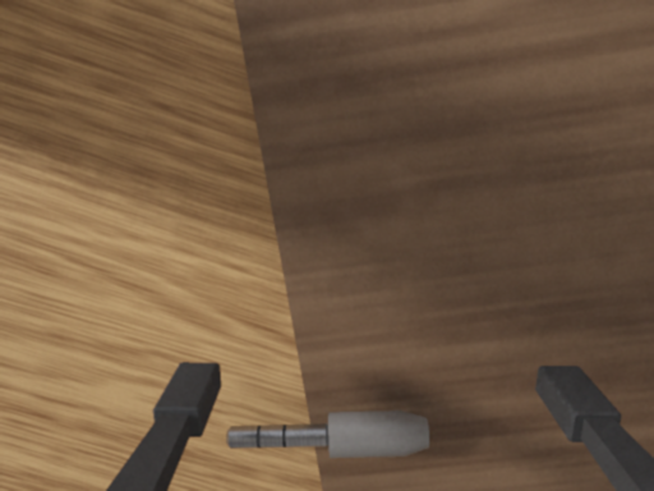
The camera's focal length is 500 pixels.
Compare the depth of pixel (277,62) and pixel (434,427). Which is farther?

It's pixel (434,427).

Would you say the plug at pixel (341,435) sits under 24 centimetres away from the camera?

yes

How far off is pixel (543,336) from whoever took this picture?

Roughly 14.2 centimetres from the viewpoint.

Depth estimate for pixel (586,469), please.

The camera is 15.6 centimetres from pixel (586,469).

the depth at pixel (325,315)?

14.2 centimetres from the camera.

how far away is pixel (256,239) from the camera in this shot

Roughly 13.7 centimetres from the viewpoint.

